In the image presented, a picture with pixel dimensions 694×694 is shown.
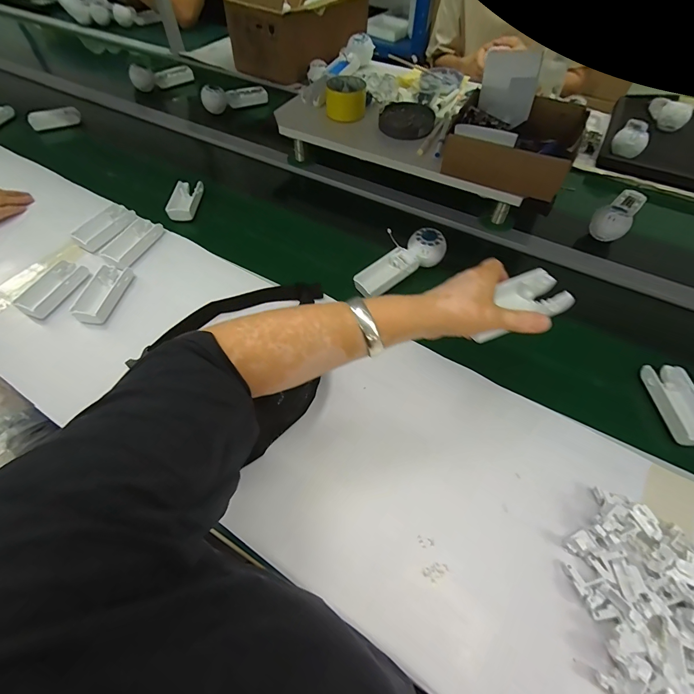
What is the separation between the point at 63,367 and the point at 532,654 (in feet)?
2.349

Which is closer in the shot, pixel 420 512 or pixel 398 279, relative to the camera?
pixel 420 512

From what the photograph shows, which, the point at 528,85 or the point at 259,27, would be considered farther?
the point at 259,27

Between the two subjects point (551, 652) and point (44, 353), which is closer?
point (551, 652)

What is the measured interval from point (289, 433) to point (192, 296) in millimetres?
376

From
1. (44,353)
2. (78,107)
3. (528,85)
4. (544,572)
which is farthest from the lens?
(78,107)

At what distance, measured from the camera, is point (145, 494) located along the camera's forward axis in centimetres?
18.2

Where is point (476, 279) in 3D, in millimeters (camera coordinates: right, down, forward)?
(124, -64, 341)

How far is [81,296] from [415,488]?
577 millimetres

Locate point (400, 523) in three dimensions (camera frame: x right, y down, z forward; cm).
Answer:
(6.5, 21.4, 43.4)

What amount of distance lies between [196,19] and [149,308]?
5.483ft

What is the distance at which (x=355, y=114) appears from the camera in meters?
0.789

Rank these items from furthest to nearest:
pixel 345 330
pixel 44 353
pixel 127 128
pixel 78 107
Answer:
pixel 127 128 → pixel 78 107 → pixel 44 353 → pixel 345 330

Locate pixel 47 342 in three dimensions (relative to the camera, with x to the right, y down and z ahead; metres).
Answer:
(-0.471, -0.007, 0.562)

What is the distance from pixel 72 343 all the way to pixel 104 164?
890 mm

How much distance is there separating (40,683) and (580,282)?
1.375 meters

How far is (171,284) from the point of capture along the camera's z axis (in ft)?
2.135

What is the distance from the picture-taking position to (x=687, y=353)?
1.184m

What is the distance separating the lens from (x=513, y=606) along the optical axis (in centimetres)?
36.7

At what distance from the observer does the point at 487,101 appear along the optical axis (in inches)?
27.59

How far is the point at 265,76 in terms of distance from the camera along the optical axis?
3.730 ft

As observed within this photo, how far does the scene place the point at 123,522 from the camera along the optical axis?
0.168m

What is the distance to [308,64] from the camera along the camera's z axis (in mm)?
1105
